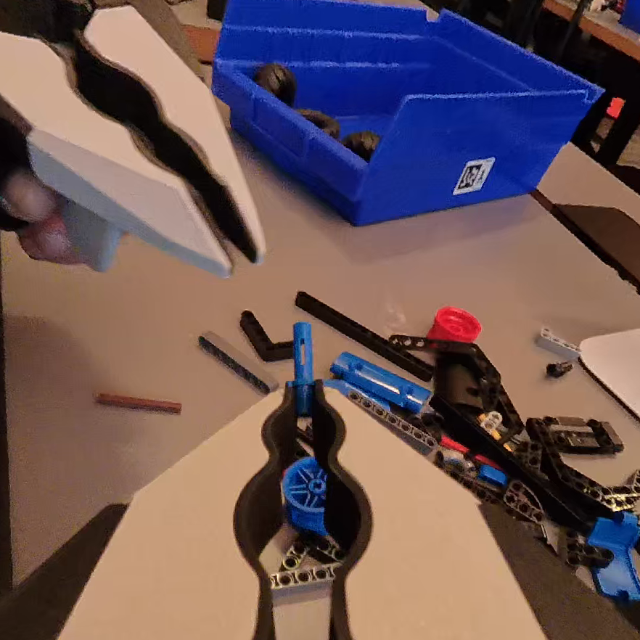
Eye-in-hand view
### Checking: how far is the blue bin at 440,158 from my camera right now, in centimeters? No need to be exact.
51 centimeters

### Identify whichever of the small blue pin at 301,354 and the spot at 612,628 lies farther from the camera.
The small blue pin at 301,354

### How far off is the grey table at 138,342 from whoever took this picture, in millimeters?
329 millimeters

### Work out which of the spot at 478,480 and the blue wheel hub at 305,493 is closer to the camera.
The blue wheel hub at 305,493

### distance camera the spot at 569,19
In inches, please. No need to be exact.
90 inches

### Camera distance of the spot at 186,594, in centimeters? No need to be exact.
7 centimeters

